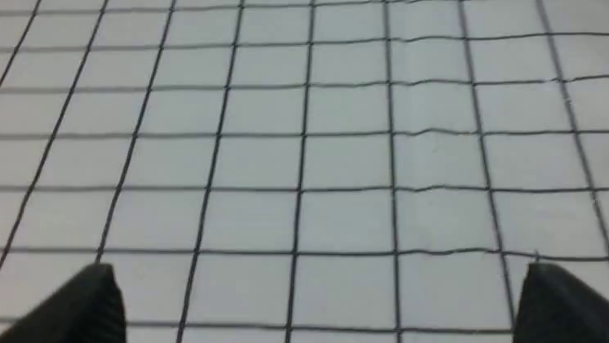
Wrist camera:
[INFO] camera depth of the spot at pixel <463, 133> (inches): 15.4
[INFO] depth of the spot at pixel <0, 121> (inches): 16.8
[INFO] range the spot at pixel <169, 11> to the spot at pixel <220, 86> (inches): 3.4
[INFO] the spot at pixel <586, 324> distance to camera (inches): 3.7
[INFO] the spot at pixel <220, 86> observed depth (inches): 16.9
[INFO] farthest of the spot at pixel <169, 11> and the spot at pixel <51, 132>: spot at pixel <169, 11>
[INFO] camera range to the spot at pixel <590, 33> (inches): 17.1
